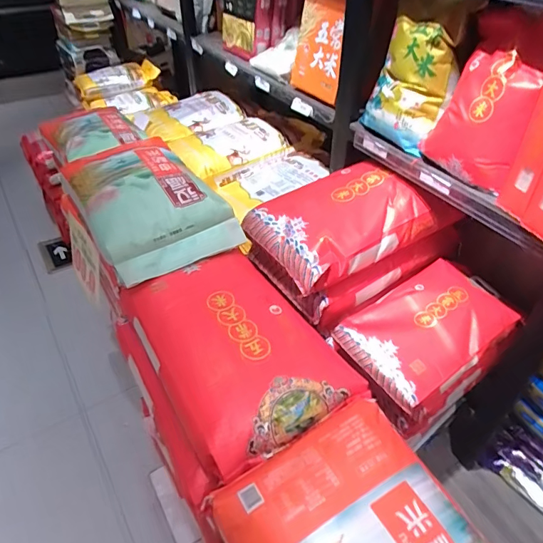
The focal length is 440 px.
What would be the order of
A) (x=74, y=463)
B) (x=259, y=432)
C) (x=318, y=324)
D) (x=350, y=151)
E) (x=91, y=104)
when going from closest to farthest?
(x=259, y=432), (x=318, y=324), (x=350, y=151), (x=74, y=463), (x=91, y=104)

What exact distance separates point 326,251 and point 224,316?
314 millimetres

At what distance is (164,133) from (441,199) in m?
1.208

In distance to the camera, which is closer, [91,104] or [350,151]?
[350,151]

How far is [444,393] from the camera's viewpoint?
3.588 ft

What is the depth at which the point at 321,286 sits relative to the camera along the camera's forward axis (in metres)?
1.154

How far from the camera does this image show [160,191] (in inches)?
48.29

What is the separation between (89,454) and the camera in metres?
1.680

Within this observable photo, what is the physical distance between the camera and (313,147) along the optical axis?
1713 millimetres

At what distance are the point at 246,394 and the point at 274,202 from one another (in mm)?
603

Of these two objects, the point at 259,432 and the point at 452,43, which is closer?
the point at 259,432

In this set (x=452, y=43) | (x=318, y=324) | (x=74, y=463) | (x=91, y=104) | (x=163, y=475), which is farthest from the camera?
(x=91, y=104)

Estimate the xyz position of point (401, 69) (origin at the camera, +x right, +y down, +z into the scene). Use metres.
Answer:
(0.322, -0.499, 1.085)

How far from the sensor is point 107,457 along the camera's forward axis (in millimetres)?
1637

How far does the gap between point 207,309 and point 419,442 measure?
0.826 m

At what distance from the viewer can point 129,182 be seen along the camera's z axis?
123.5cm

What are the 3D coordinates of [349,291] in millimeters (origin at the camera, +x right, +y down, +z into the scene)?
(216, 54, 1215)

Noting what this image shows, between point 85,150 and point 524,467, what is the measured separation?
1922mm

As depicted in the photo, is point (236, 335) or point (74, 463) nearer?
point (236, 335)

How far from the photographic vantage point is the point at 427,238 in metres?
1.274

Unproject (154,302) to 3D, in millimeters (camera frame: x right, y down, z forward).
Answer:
(-299, 80, 1141)

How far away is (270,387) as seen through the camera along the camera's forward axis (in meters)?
0.909

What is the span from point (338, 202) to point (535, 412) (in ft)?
2.693
